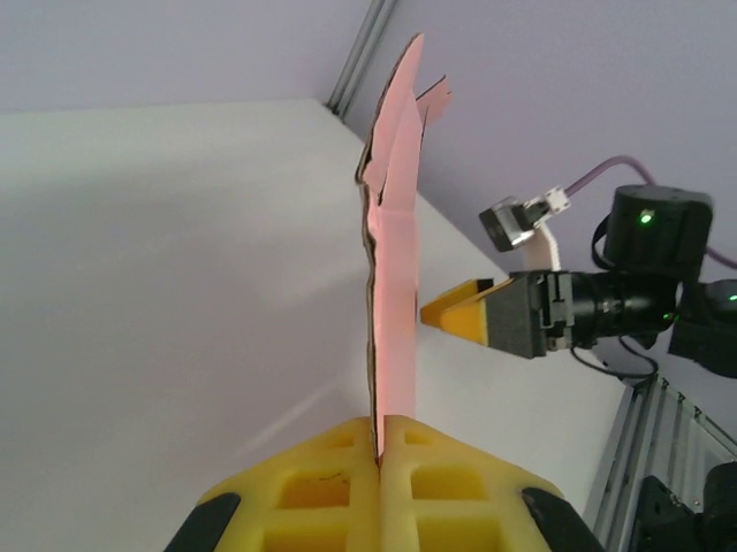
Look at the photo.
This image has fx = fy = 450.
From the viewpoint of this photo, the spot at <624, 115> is 0.626 m away.
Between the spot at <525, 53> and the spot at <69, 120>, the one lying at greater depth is the spot at <525, 53>.
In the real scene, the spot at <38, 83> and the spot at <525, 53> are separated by 0.637 m, point to point.
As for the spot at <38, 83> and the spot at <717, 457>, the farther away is the spot at <717, 457>.
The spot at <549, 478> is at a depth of 0.484 m.
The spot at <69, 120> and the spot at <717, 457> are 0.949 m apart.
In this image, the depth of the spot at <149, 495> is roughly 0.307 m.
